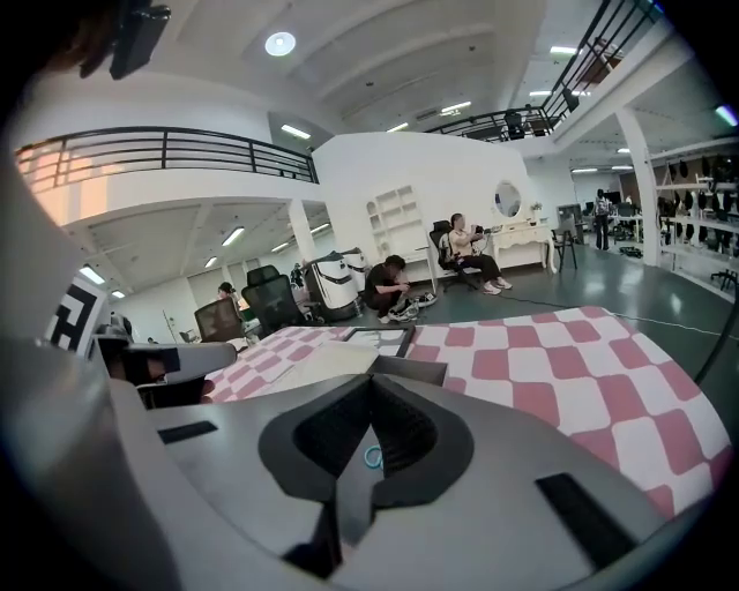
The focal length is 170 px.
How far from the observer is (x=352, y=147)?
115.05 inches

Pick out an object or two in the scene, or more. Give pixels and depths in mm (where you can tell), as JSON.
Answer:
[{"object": "box wall", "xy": [413, 371], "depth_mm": 266}, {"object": "scissors", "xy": [372, 456]}]

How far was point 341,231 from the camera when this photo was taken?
3635 millimetres

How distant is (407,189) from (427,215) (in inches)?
22.82

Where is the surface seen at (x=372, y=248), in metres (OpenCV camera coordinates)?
(0.019, -0.786, 3.372)

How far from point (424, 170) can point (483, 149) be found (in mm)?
1067

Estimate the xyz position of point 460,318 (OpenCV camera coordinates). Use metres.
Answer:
(0.957, 0.316, 1.758)

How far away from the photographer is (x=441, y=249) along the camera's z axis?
98.64 inches

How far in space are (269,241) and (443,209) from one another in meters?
5.482

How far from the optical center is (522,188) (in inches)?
81.12

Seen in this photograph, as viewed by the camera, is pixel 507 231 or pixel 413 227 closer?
pixel 507 231

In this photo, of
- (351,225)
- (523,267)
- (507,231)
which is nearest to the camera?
(507,231)

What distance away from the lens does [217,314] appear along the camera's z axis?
4.965 ft

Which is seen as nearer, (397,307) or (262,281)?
(262,281)

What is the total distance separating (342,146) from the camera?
3009mm

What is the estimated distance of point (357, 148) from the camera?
2.895 metres

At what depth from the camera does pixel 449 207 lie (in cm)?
260.1

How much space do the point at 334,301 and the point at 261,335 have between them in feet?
4.343
